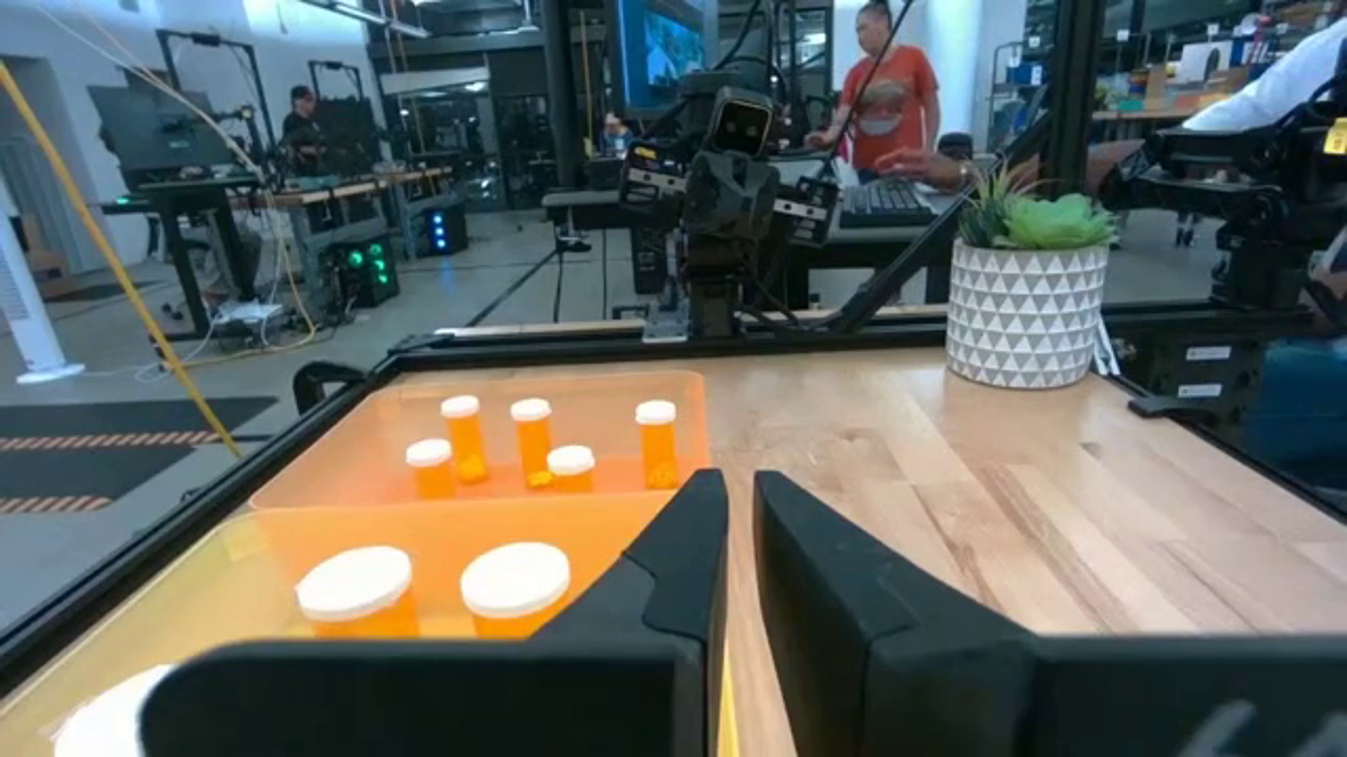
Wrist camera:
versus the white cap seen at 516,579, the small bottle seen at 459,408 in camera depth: farther
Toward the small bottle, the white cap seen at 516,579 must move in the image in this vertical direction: up.
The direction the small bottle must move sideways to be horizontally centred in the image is right.
